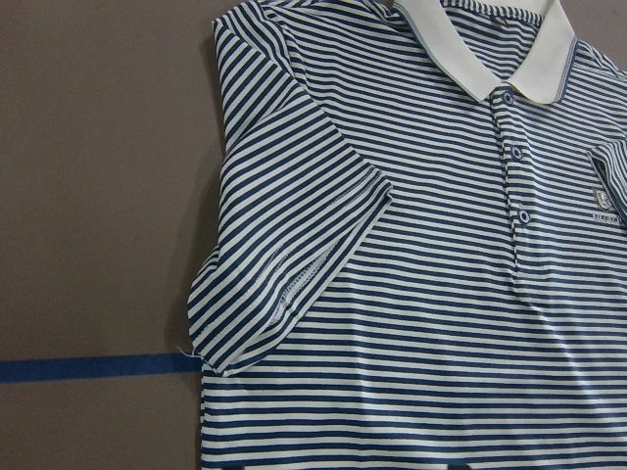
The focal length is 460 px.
Q1. Along the viewing direction, how far away is the point at (452, 156)?
A1. 13.1 inches.

Q2. Not the pixel distance, the real one: how far is the point at (519, 81) from the point at (276, 270)?
A2. 10.5 inches.

Q3. Along the viewing direction, how far away is the point at (594, 153)?
A3. 15.1 inches.

Q4. what depth is the point at (22, 55) at
A4. 9.9 inches.

Q5. The point at (519, 81) farther than the point at (55, 393) by?
A5. 6.2 inches.

